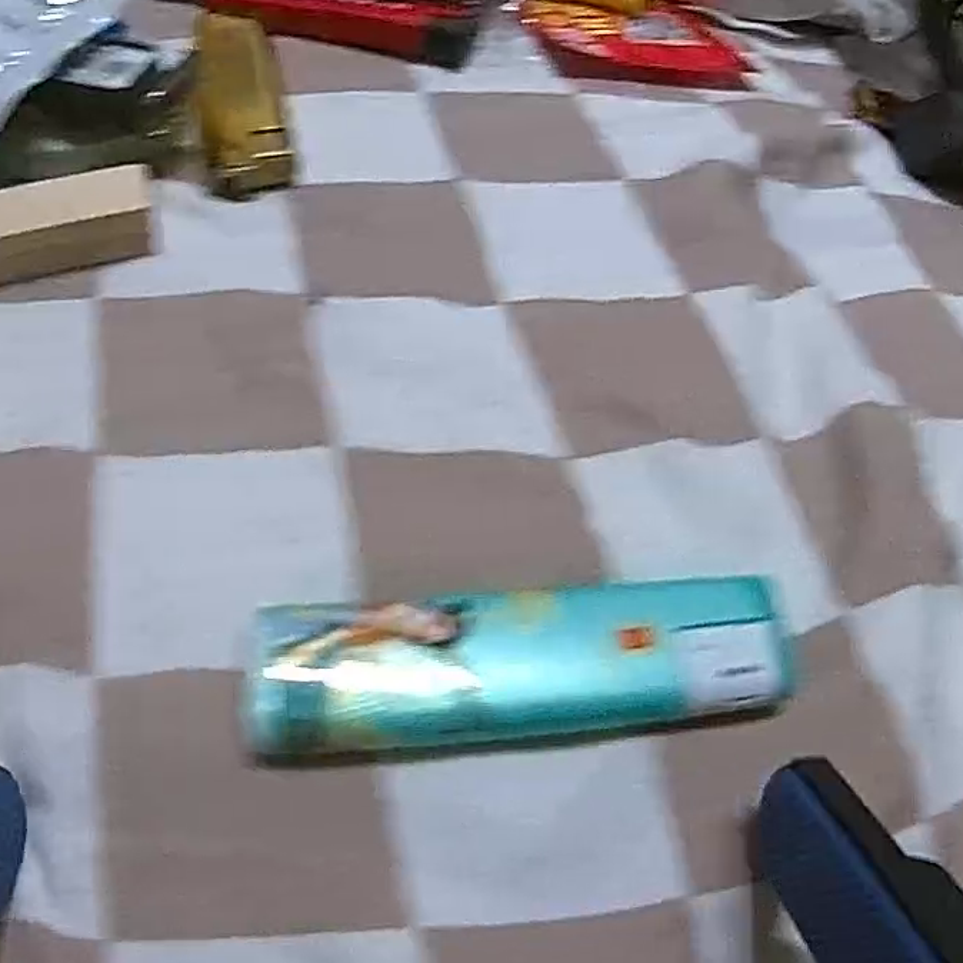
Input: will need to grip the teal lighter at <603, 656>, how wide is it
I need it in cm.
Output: About 2.1 cm.
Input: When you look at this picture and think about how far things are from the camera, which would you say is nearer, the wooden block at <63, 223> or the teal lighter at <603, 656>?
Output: The teal lighter.
